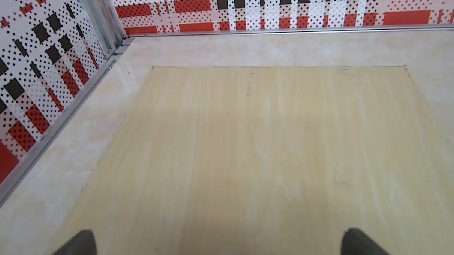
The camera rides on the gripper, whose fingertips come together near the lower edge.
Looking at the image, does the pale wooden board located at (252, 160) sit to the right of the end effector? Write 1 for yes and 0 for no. 1
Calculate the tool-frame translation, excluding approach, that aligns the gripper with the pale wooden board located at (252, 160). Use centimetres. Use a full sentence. It's 3.3 centimetres right and 6.4 centimetres down in the gripper's frame.
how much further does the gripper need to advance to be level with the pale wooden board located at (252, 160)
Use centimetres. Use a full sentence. Only counting the approach direction, the pale wooden board located at (252, 160) is forward of the fingertip plane by 12.3 centimetres.
